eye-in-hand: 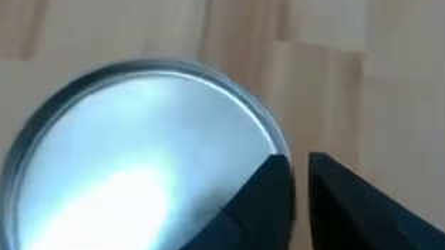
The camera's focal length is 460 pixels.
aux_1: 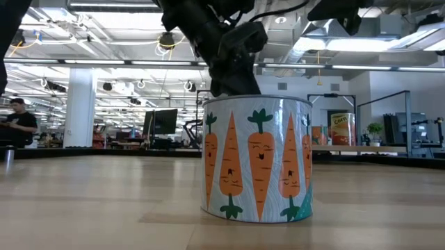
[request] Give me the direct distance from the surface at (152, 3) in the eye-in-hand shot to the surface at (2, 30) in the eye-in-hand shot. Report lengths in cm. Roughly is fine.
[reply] Around 7 centimeters.
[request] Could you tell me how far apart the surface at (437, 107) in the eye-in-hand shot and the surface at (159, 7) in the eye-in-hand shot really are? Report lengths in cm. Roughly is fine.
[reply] Around 14 centimeters.
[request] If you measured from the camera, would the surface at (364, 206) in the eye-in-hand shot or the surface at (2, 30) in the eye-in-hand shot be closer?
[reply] The surface at (364, 206) in the eye-in-hand shot.
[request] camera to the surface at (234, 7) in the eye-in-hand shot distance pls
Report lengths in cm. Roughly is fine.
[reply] Around 23 centimeters.
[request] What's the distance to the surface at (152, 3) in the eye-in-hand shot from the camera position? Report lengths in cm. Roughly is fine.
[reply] Around 23 centimeters.
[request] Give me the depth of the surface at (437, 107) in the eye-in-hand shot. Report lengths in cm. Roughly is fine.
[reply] Around 21 centimeters.
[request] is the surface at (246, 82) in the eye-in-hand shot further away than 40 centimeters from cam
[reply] No.
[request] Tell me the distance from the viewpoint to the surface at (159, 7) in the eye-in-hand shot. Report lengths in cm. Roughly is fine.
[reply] Around 23 centimeters.
